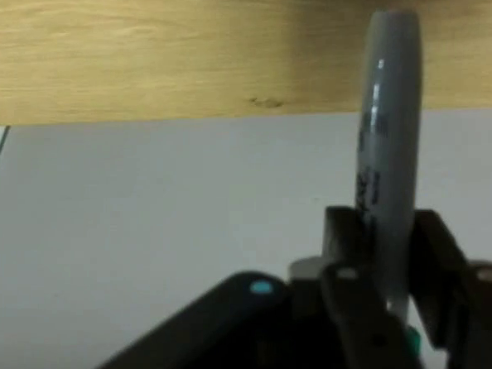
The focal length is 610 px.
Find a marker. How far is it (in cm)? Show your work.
Location: (391, 101)
Edge pixels: (357, 163), (417, 167)
Size in the image = sqrt((417 - 357)^2 + (167 - 163)^2) = 60 px
Actual size ≈ 1.5 cm
Distance = focal length * actual size / size in the image = 610 * 1.5 / 60 = 15.2 cm
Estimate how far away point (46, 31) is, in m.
0.395
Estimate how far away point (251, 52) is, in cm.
40.2
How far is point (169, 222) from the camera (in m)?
0.811
